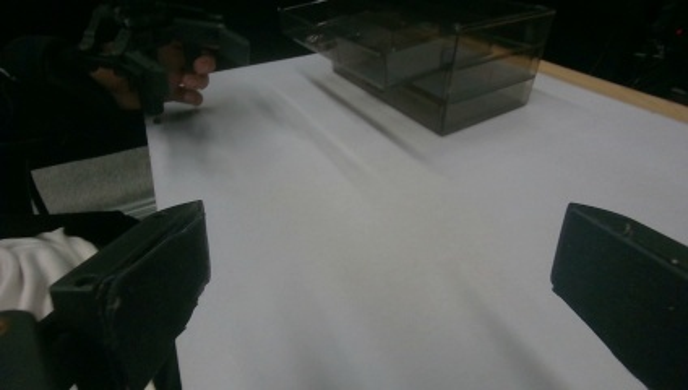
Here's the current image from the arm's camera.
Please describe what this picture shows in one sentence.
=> Two dark gripper jaws extend over a white tabletop on which a smoky, see-through box stands, while a person's hand is visible beside a dark device at the upper left.
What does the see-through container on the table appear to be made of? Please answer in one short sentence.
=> It appears to be made of tinted transparent plastic.
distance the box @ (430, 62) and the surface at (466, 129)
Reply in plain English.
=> The distance is about 4 inches.
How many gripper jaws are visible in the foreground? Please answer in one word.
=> Two
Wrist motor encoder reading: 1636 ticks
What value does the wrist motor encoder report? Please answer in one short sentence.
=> The wrist motor encoder reports 1636 ticks.
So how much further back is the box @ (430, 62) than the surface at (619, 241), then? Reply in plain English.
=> 9 inches, approximately.
